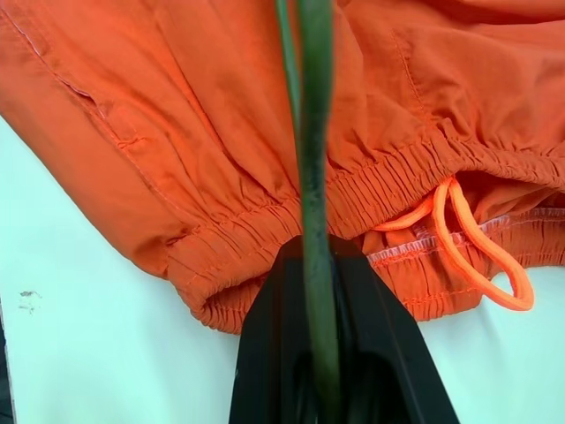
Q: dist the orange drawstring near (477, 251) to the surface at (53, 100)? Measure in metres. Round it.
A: Roughly 0.14 meters in a straight line.
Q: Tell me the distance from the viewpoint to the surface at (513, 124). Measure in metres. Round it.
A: 0.11 meters.
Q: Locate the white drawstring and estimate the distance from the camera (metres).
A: I don't see any white drawstring in this image.
